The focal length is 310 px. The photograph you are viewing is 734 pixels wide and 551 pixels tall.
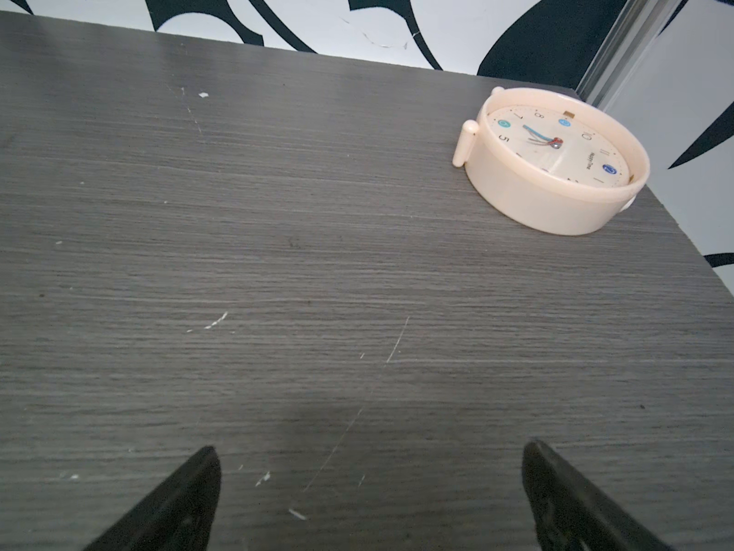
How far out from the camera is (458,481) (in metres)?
0.124

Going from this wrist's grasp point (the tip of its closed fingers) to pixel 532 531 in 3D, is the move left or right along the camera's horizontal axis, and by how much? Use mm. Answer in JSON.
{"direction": "right", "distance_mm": 61}

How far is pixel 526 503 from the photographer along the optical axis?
12.2 cm

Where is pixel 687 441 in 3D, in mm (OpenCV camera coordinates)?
(157, 76, 144)

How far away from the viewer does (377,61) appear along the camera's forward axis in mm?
372

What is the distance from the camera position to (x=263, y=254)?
17.9 centimetres

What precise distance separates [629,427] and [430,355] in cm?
10.2

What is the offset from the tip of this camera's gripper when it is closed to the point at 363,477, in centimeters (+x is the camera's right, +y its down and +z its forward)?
(-0.4, 2.5, 2.8)

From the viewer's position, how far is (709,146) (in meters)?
0.263

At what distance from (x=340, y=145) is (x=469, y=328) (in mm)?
166

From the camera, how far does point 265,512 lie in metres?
0.115

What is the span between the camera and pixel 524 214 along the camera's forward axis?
0.211 m

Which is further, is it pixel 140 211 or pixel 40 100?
pixel 40 100

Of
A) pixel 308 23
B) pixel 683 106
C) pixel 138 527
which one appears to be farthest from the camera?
pixel 308 23

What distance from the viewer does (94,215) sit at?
0.606 ft

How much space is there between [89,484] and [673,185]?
1.536ft

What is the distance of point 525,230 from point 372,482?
17.9 centimetres

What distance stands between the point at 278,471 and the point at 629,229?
0.928 ft

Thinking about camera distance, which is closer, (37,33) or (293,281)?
(293,281)

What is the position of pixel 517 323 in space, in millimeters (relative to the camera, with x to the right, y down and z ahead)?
(85, 25, 170)

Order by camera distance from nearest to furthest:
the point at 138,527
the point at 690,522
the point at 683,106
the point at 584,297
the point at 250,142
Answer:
the point at 138,527
the point at 690,522
the point at 584,297
the point at 250,142
the point at 683,106

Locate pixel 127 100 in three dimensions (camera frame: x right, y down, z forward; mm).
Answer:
(-190, -131, 255)

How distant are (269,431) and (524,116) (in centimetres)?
27.5

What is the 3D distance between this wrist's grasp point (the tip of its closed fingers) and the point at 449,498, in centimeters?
5.1

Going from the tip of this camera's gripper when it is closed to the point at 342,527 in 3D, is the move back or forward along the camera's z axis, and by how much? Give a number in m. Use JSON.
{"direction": "forward", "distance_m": 0.019}

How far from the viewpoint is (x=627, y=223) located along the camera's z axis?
0.235 m

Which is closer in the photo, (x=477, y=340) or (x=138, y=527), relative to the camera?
(x=138, y=527)
